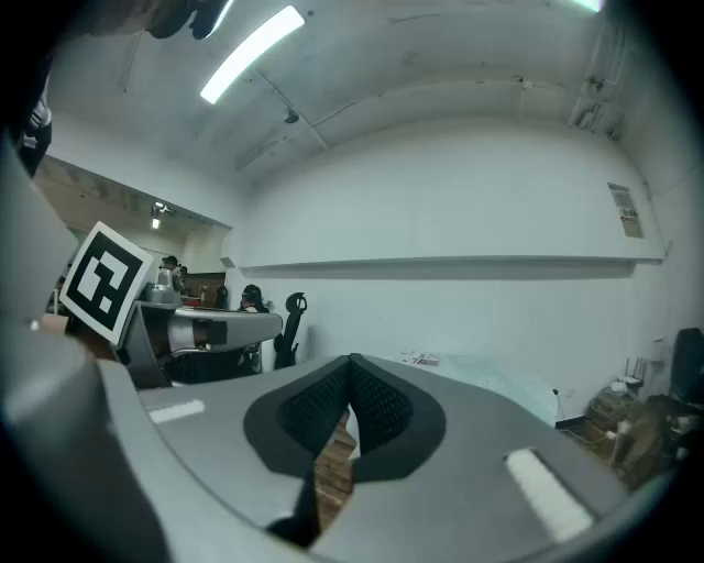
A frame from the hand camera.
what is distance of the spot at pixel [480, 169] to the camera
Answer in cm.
106
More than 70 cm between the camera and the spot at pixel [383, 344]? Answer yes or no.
Yes.
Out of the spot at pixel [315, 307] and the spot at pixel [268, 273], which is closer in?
spot at pixel [315, 307]
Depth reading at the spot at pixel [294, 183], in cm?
217
